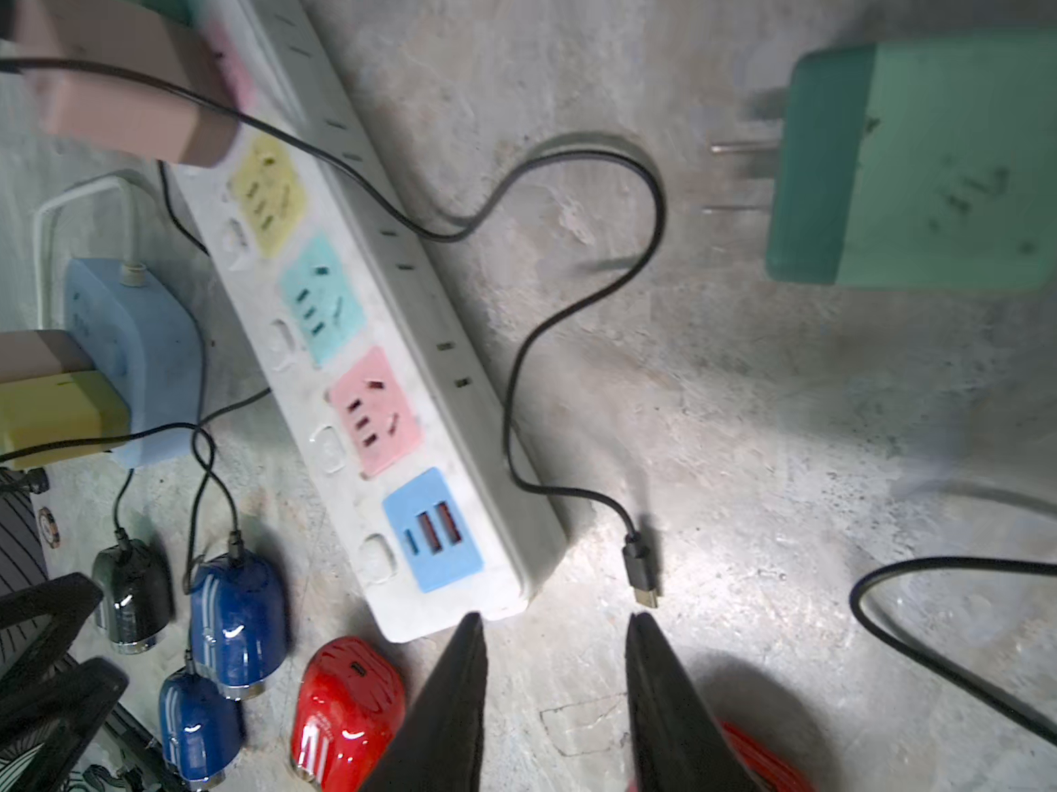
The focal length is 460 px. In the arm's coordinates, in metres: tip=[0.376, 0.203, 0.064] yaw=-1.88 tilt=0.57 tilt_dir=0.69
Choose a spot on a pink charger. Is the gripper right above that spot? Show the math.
Pink charger: at (19, 357)
Spot straight below the gripper: (641, 518)
Offset right in the image ≈ -0.316 m
Offset up in the image ≈ 0.035 m
Image right, in the arm's axes = (cos(yaw), sin(yaw)) = (cos(-1.88), sin(-1.88)) = (-0.304, -0.953)
Image up, in the arm's axes = (-sin(yaw), cos(yaw)) = (0.953, -0.304)
Move = offset right × image right + offset up × image up = -0.316 × (-0.304, -0.953) + 0.035 × (0.953, -0.304) = (0.129, 0.291) m
New position = tip + move = (0.376, 0.203) + (0.129, 0.291) = (0.505, 0.494) m
Distance to move = √(0.129² + 0.291²) = 0.318 m
Lined up (within 0.02 m)? 0.318 ≥ 0.02, so no
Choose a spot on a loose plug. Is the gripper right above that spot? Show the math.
Loose plug: at (640, 576)
Spot straight below the gripper: (641, 518)
Offset right in the image ≈ 0.001 m
Offset up in the image ≈ -0.016 m
Image right, in the arm's axes = (cos(yaw), sin(yaw)) = (cos(-1.88), sin(-1.88)) = (-0.304, -0.953)
Image up, in the arm's axes = (-sin(yaw), cos(yaw)) = (0.953, -0.304)
Move = offset right × image right + offset up × image up = 0.001 × (-0.304, -0.953) + (-0.016) × (0.953, -0.304) = (-0.016, 0.004) m
New position = tip + move = (0.376, 0.203) + (-0.016, 0.004) = (0.360, 0.207) m
Distance to move = √((-0.016)² + 0.004²) = 0.016 m
Lined up (within 0.02 m)? 0.016 < 0.02, so yes
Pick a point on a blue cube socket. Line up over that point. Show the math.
Blue cube socket: at (131, 357)
Spot straight below the gripper: (641, 518)
Offset right in the image ≈ -0.267 m
Offset up in the image ≈ 0.035 m
Image right, in the arm's axes = (cos(yaw), sin(yaw)) = (cos(-1.88), sin(-1.88)) = (-0.304, -0.953)
Image up, in the arm's axes = (-sin(yaw), cos(yaw)) = (0.953, -0.304)
Move = offset right × image right + offset up × image up = -0.267 × (-0.304, -0.953) + 0.035 × (0.953, -0.304) = (0.115, 0.244) m
New position = tip + move = (0.376, 0.203) + (0.115, 0.244) = (0.491, 0.447) m
Distance to move = √(0.115² + 0.244²) = 0.270 m
Lined up before moving (within 0.02 m)? 0.270 ≥ 0.02, so no
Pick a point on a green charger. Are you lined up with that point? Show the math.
Green charger: at (937, 160)
Spot straight below the gripper: (641, 518)
Offset right in the image ≈ 0.059 m
Offset up in the image ≈ 0.088 m
Image right, in the arm's axes = (cos(yaw), sin(yaw)) = (cos(-1.88), sin(-1.88)) = (-0.304, -0.953)
Image up, in the arm's axes = (-sin(yaw), cos(yaw)) = (0.953, -0.304)
Move = offset right × image right + offset up × image up = 0.059 × (-0.304, -0.953) + 0.088 × (0.953, -0.304) = (0.066, -0.083) m
New position = tip + move = (0.376, 0.203) + (0.066, -0.083) = (0.442, 0.120) m
Distance to move = √(0.066² + (-0.083)²) = 0.106 m
Lined up (within 0.02 m)? 0.106 ≥ 0.02, so no
